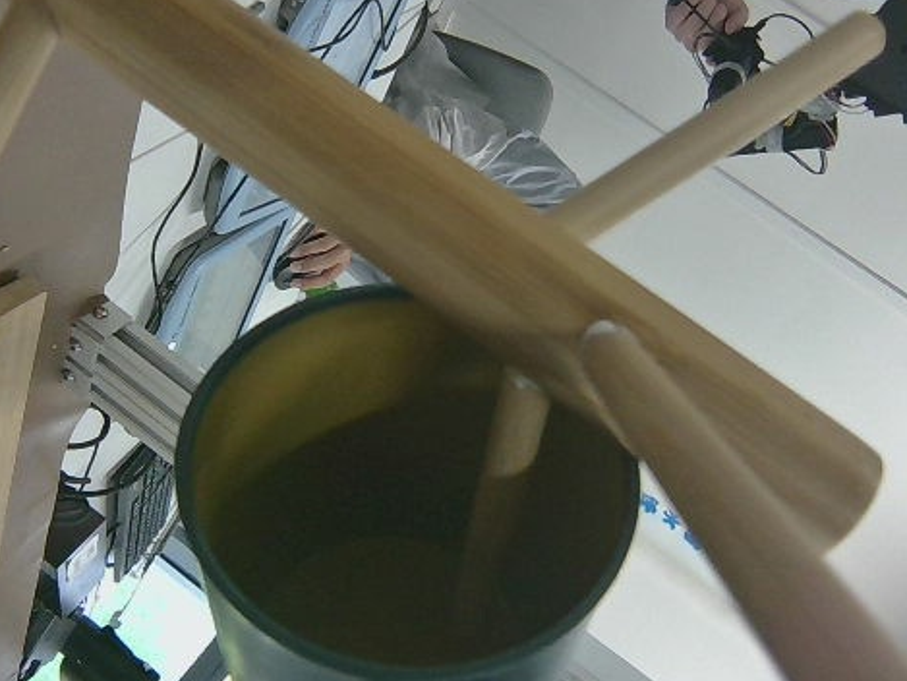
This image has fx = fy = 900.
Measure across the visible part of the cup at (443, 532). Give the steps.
Actual span ≈ 7.3 cm
Edge pixels: (186, 532), (633, 532)
Span in the image = 633 - 186 = 447 px
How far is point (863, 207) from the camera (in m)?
2.211
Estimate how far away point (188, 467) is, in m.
0.152
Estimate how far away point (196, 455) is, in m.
0.160
